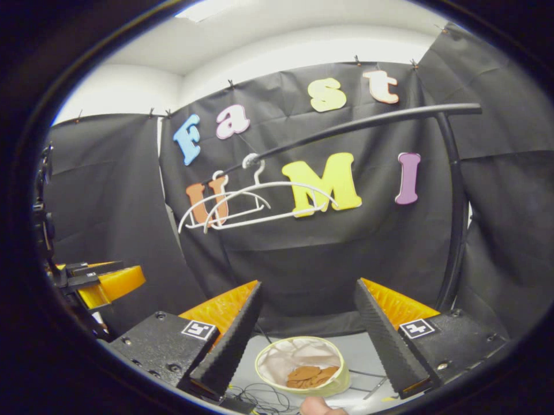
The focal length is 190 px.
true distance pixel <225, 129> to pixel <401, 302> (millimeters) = 1025
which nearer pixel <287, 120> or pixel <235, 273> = pixel <287, 120>
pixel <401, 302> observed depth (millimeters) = 80
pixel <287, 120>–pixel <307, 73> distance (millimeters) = 361
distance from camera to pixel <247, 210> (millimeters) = 904
